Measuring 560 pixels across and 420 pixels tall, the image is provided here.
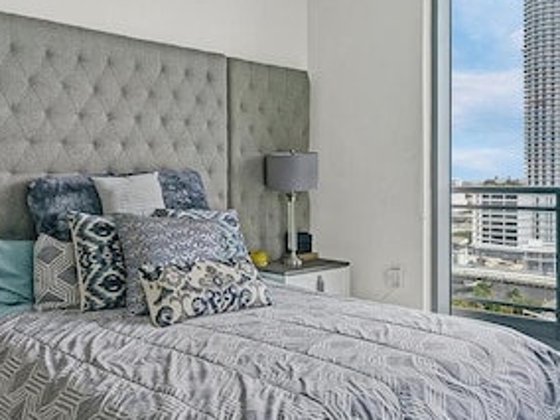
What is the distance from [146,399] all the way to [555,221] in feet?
10.6

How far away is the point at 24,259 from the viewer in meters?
2.74

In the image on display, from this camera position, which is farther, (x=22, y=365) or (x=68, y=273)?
(x=68, y=273)

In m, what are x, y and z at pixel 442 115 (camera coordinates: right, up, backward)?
(1.07, 0.62, -3.69)

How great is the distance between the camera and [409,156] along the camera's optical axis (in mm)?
3714

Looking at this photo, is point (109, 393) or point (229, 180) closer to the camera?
point (109, 393)

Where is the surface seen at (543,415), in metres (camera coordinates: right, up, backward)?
(0.93, -0.72, -2.01)

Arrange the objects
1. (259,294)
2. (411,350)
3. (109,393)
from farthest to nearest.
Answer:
(259,294) > (411,350) > (109,393)

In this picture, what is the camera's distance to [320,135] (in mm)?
4263

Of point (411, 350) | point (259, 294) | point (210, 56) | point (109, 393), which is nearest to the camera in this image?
point (109, 393)

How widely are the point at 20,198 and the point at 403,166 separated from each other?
7.46ft

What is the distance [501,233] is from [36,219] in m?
3.09

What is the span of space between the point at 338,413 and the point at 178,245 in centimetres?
131

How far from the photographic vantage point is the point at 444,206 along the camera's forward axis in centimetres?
370

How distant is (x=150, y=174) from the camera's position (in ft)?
10.5

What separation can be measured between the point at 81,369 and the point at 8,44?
182 cm

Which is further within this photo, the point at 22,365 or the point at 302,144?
the point at 302,144

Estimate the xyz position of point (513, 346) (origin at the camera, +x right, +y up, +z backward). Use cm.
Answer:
(86, -49, -208)

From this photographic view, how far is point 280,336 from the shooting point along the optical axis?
205cm

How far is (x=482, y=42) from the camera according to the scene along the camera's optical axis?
3.92 meters

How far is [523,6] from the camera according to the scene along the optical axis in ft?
12.1

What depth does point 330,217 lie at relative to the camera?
421 centimetres

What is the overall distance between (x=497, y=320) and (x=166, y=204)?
236 centimetres
